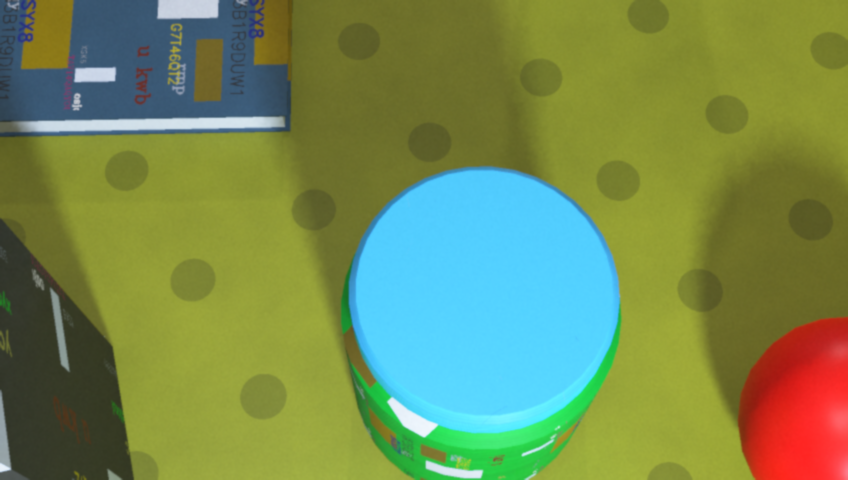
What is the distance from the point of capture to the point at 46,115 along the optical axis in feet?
1.531

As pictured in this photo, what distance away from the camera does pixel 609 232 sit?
467mm

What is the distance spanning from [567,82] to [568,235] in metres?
0.150

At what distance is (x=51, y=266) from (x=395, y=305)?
17.5 centimetres

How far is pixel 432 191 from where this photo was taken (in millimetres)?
356

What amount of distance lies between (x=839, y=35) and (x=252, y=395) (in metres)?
0.267

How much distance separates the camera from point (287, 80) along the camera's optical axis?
0.472 m

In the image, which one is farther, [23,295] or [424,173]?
[424,173]

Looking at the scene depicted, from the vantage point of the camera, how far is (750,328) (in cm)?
45.4

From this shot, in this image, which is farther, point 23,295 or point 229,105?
point 229,105

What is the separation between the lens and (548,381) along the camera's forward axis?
0.337 meters

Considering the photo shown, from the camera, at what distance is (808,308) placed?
0.457 metres

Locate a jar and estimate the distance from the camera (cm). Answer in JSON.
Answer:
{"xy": [479, 324], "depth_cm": 34.2}

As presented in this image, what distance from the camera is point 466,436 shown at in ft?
1.146

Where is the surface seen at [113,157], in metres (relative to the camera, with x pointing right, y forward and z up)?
(-0.118, 0.476, 0.031)

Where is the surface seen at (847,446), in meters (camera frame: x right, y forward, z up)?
(0.127, 0.378, -0.062)
